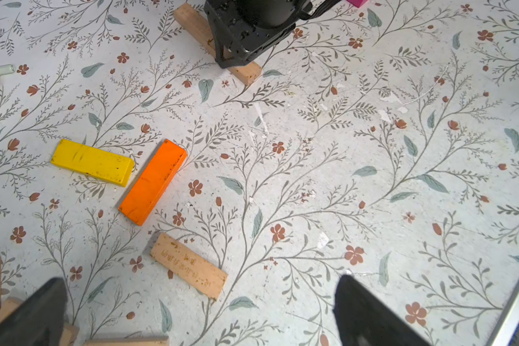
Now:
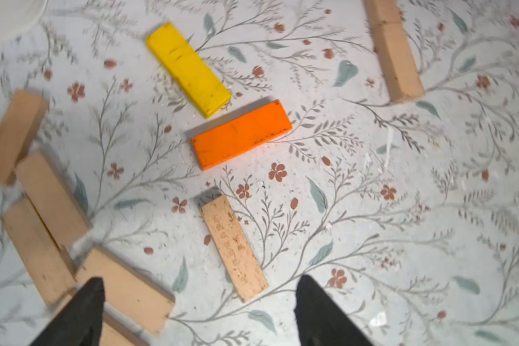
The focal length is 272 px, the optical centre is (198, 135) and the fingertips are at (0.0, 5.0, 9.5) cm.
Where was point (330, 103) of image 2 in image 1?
[206, 115]
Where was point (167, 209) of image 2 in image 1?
[129, 273]
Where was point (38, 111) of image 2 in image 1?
out of view
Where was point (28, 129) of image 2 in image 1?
out of view
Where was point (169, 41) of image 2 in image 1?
[69, 151]
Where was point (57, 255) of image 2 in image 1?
out of view
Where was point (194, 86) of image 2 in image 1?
[101, 170]
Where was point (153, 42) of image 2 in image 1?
[57, 160]
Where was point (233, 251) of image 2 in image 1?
[189, 268]
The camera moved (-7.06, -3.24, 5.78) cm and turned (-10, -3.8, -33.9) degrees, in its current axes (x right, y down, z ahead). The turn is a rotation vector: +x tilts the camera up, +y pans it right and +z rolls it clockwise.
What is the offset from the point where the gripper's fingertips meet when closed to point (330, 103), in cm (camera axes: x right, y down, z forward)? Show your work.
Same point in image 1: (206, 115)
Lens distortion: small
Without the rotation = (206, 115) rotated by (10, 3.8, 33.9) degrees = (248, 82)
Parallax in x = 248 - 330 = -82 px
Pixels from centre = 248 - 198 = 50 px
Depth = (focal length * move right - pixels from centre * move ahead) / parallax = (272 * (-7.06) - 50 * 5.78) / (-82) = (-1920.32 - 289) / (-82) = -2209.32 / (-82) = 26.9 cm
Right of the camera ≈ 13.2 cm
Down from the camera ≈ -2.9 cm
Offset = (right, down, depth) - fingertips = (13.2, -2.9, 26.9) - (0.0, 5.0, 9.5) = (13.2, -7.9, 17.4) cm
Between the fingers? no
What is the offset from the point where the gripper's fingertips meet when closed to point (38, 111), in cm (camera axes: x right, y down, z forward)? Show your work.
Same point in image 1: out of view, so can't triangulate
Estimated depth ≈ 23.3 cm
Right of the camera ≈ -13.7 cm
Down from the camera ≈ -1.9 cm
Offset = (right, down, depth) - fingertips = (-13.7, -1.9, 23.3) - (0.0, 5.0, 9.5) = (-13.7, -6.9, 13.8) cm
Between the fingers? no
